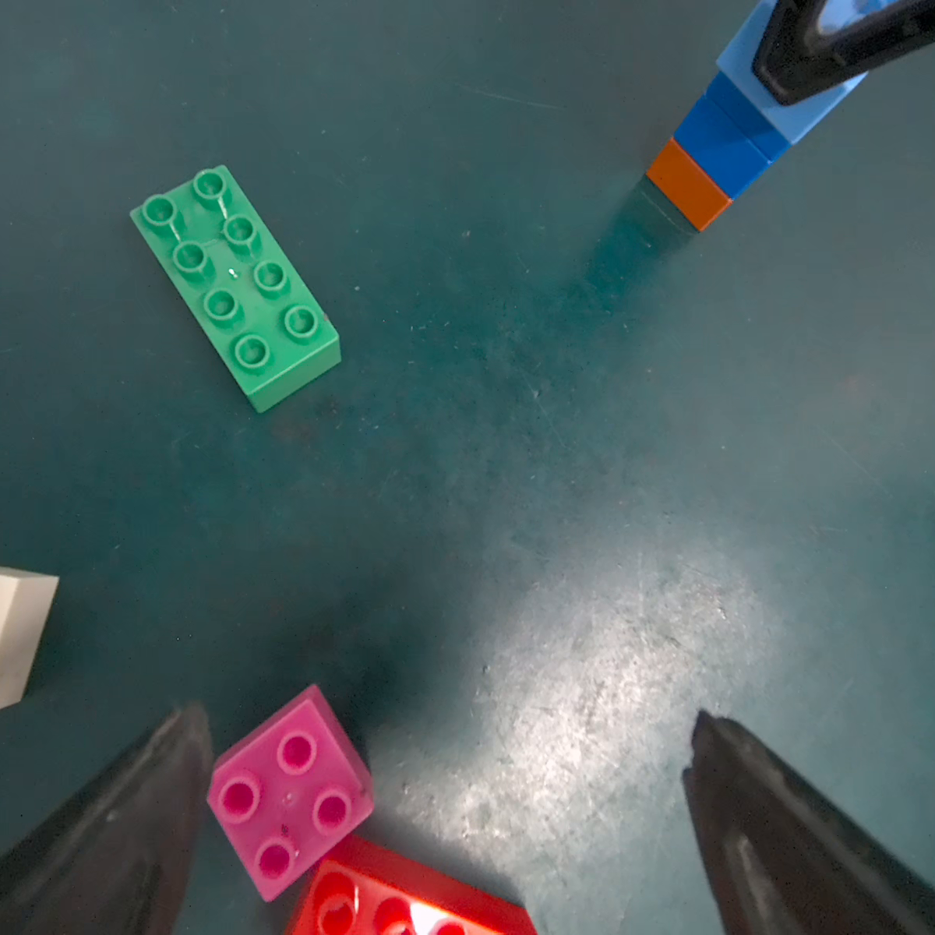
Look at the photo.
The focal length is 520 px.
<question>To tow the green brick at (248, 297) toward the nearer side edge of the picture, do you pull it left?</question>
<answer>yes</answer>
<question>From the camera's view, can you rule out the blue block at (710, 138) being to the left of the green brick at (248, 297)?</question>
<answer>yes</answer>
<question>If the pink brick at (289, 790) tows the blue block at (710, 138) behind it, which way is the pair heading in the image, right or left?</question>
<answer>left</answer>
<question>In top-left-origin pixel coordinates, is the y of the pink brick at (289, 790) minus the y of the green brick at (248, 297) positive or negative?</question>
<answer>positive</answer>
